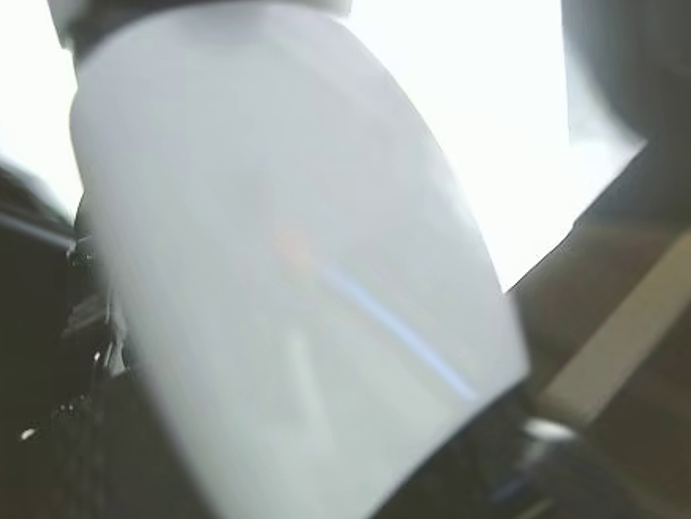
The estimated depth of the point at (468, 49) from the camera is 54.1 cm.
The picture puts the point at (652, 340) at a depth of 198.3 cm.
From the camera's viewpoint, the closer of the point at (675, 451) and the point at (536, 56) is the point at (536, 56).
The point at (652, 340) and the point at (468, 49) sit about 188.8 cm from each other.
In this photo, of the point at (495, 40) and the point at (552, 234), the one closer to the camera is the point at (495, 40).
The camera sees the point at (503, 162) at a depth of 63.9 cm.
